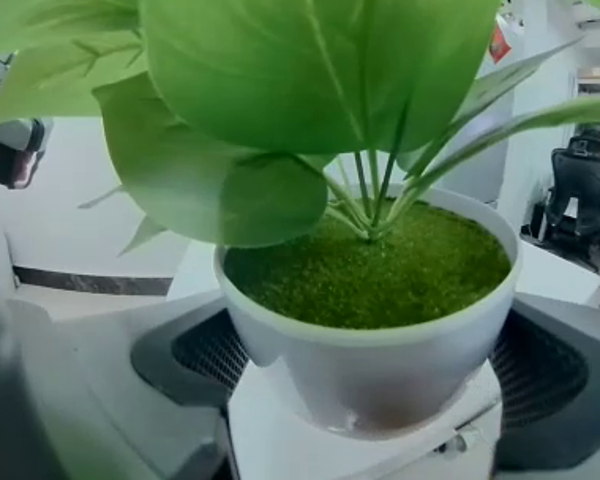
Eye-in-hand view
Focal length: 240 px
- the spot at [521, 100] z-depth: 102 cm
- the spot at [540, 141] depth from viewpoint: 124 cm
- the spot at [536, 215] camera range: 161 cm
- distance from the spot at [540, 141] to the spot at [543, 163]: 29 cm
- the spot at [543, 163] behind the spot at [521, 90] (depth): 40 cm
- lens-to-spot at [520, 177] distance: 132 cm
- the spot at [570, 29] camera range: 82 cm
